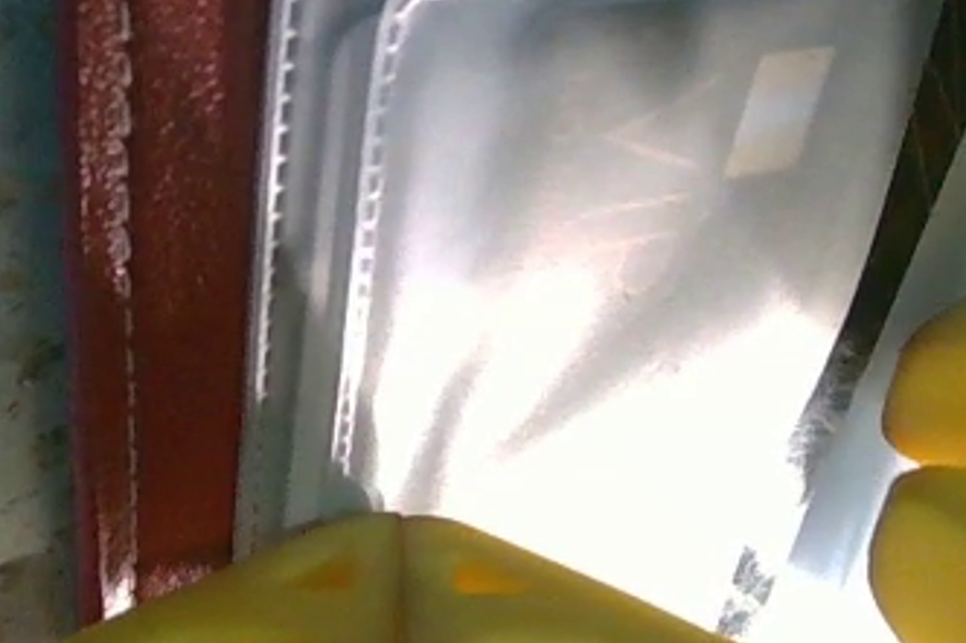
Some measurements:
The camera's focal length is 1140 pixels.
**The gripper must shift which way to line up with the red leather-like folding card holder at <181, 50>, left or right?**
Left

**Given the wrist camera frame, should the end effector be moved up or down to point directly at the red leather-like folding card holder at <181, 50>?**
Up

